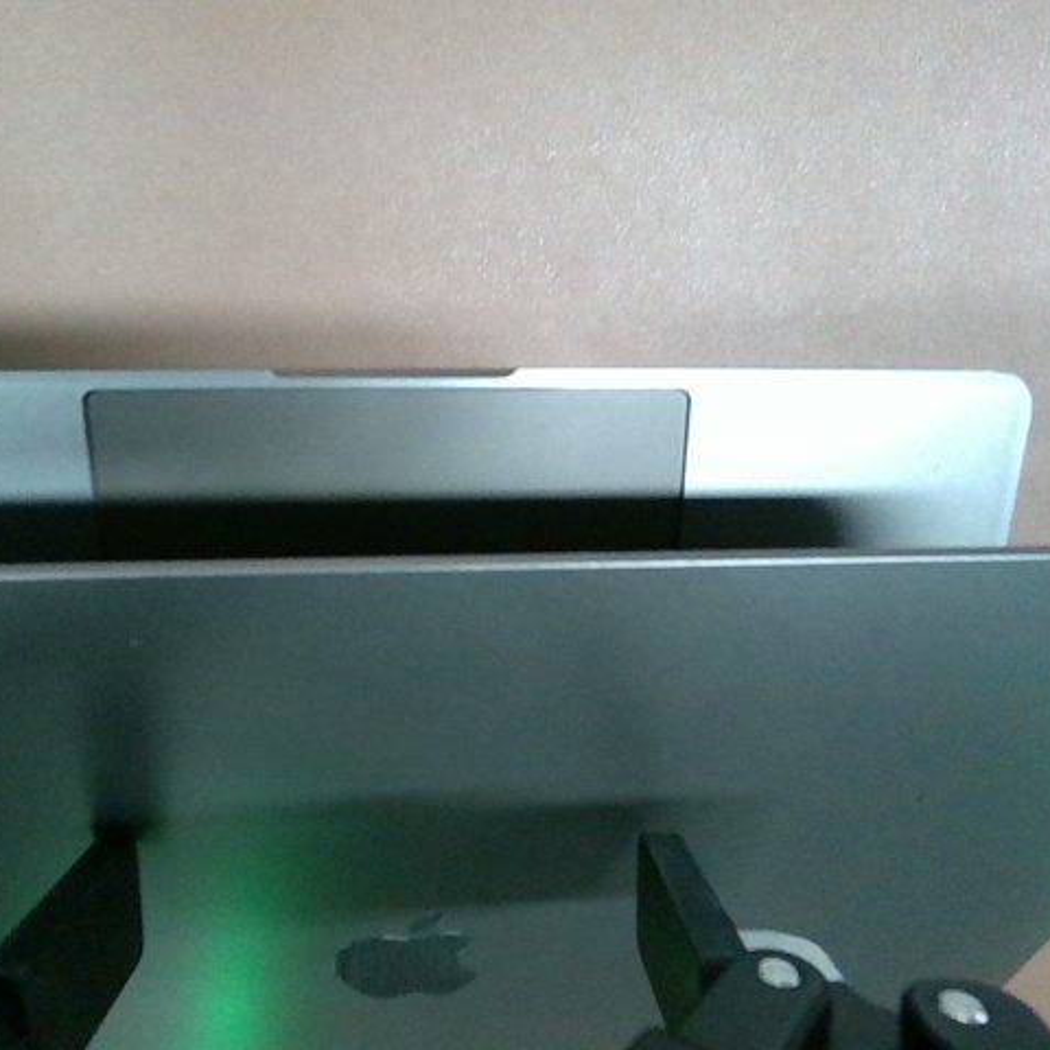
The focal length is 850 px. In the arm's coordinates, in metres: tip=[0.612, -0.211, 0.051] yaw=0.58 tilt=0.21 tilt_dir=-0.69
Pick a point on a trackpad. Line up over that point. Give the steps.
Trackpad: pixel (388, 438)
Going straight down, the gripper lands at: (393, 854)
Error right in the image ~ 0.001 m
Error up in the image ~ 0.073 m
Image right, in the arm's axes = (cos(yaw), sin(yaw)) = (cos(0.58), sin(0.58)) = (0.836, 0.548)
Image up, in the arm's axes = (-sin(yaw), cos(yaw)) = (-0.548, 0.836)
Move = error right * image right + error up * image up = 0.001 * (0.836, 0.548) + 0.073 * (-0.548, 0.836) = (-0.039, 0.062) m
Target = tip + move = (0.612, -0.211) + (-0.039, 0.062) = (0.573, -0.149) m
Distance to move = sqrt((-0.039)**2 + 0.062**2) = 0.073 m
Lined up already (within 0.02 m)? 0.073 >= 0.02, so no
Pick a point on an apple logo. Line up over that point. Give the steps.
Apple logo: pixel (410, 961)
Going straight down, the gripper lands at: (393, 854)
Error right in the image ~ 0.003 m
Error up in the image ~ -0.023 m
Image right, in the arm's axes = (cos(yaw), sin(yaw)) = (cos(0.58), sin(0.58)) = (0.836, 0.548)
Image up, in the arm's axes = (-sin(yaw), cos(yaw)) = (-0.548, 0.836)
Move = error right * image right + error up * image up = 0.003 * (0.836, 0.548) + (-0.023) * (-0.548, 0.836) = (0.015, -0.018) m
Target = tip + move = (0.612, -0.211) + (0.015, -0.018) = (0.627, -0.229) m
Distance to move = sqrt(0.015**2 + (-0.018)**2) = 0.023 m
Lined up already (within 0.02 m)? 0.023 >= 0.02, so no
